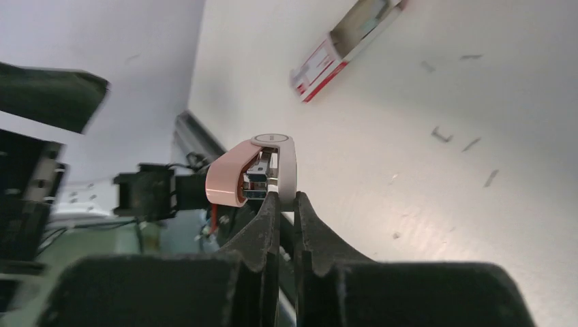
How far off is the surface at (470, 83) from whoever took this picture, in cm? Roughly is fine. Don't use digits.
Nineteen centimetres

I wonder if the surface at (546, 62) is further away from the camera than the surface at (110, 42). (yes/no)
No

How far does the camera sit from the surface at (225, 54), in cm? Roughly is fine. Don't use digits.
Fifty-two centimetres

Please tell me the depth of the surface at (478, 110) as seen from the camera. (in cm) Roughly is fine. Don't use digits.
Nineteen centimetres

